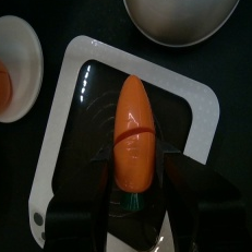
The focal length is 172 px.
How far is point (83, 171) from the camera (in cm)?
9.9
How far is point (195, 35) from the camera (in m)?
0.160
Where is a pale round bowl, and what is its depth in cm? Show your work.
Position in the image: (183, 14)
Edges: (131, 19), (227, 19)
Apparent span = 227 - 131 = 96 px
Physical span ≈ 9.1 cm
Depth = focal length · physical span / apparent span = 172 · 9.1 / 96 = 16.3 cm
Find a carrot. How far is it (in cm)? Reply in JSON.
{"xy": [133, 123], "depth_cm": 13.5}
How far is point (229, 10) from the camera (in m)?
0.150
